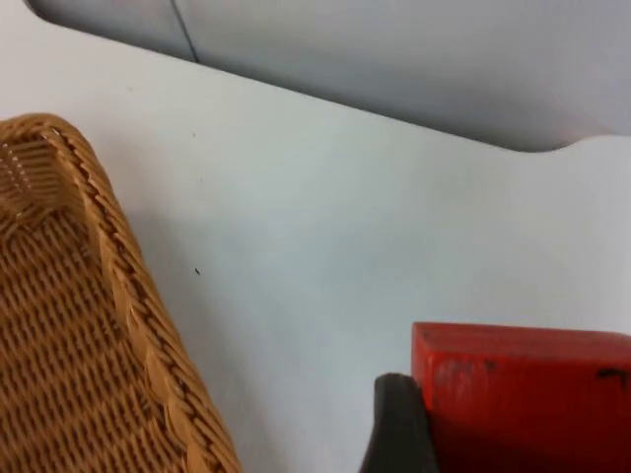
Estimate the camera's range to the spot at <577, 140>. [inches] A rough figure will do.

roughly 15 inches

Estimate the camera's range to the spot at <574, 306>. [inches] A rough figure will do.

roughly 13 inches

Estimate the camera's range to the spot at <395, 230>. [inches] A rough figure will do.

roughly 14 inches

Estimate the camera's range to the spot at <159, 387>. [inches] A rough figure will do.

roughly 12 inches

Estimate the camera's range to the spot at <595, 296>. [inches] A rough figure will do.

roughly 13 inches

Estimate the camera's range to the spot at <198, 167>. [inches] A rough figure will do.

roughly 15 inches

